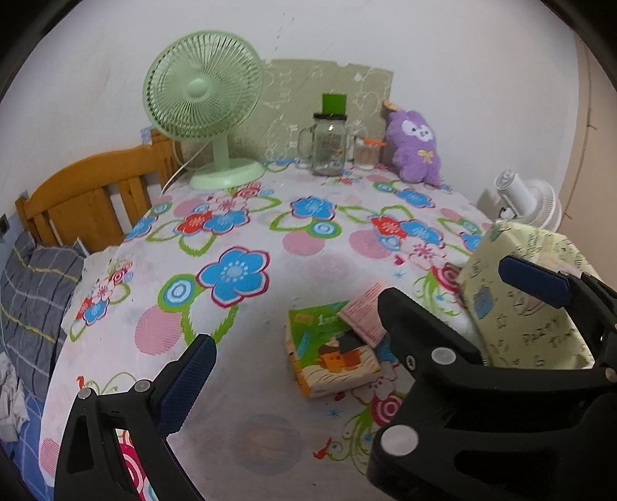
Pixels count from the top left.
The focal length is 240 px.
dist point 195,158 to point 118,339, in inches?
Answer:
21.1 inches
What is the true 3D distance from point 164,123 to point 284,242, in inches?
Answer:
12.3 inches
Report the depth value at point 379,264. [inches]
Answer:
10.7 inches
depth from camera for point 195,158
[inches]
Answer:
21.3 inches
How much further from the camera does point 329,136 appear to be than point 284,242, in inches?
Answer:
5.2 inches
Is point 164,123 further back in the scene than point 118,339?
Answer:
Yes
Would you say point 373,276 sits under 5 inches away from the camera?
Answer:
No
